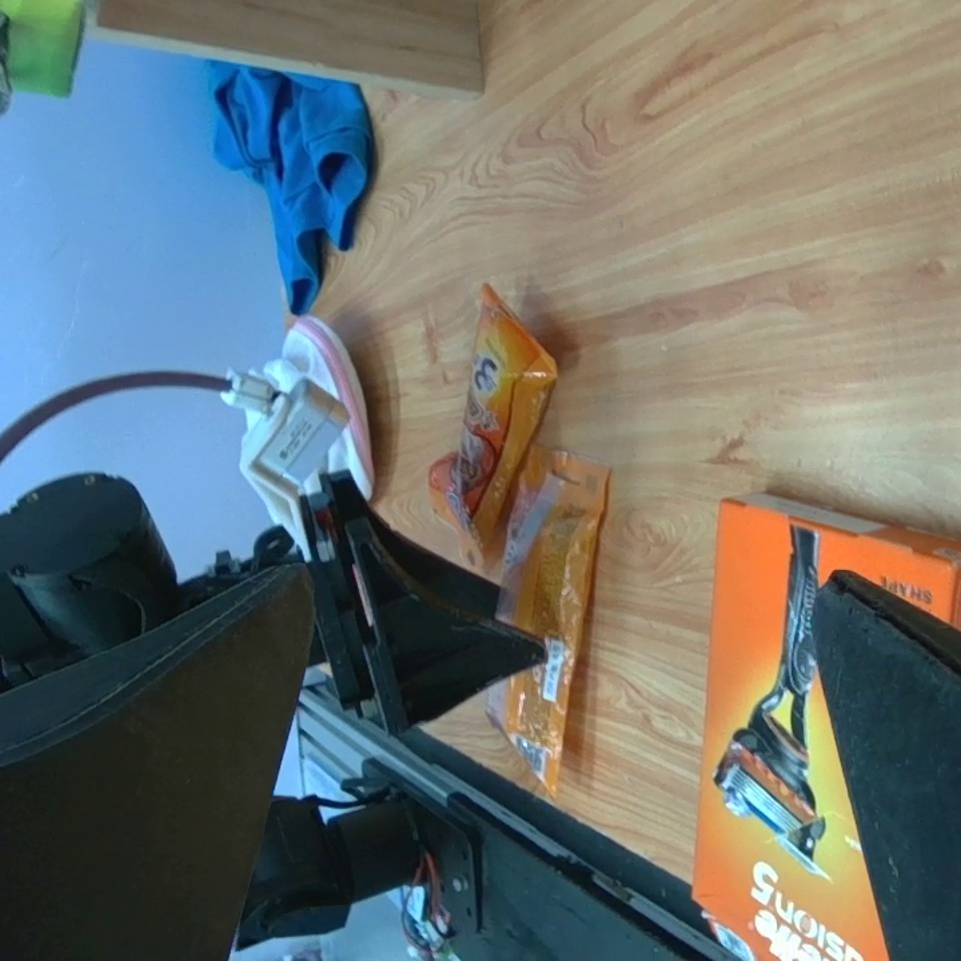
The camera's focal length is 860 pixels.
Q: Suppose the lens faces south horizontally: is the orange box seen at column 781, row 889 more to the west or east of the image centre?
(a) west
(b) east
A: (a)
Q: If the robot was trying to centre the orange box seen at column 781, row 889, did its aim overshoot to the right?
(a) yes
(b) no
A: (b)
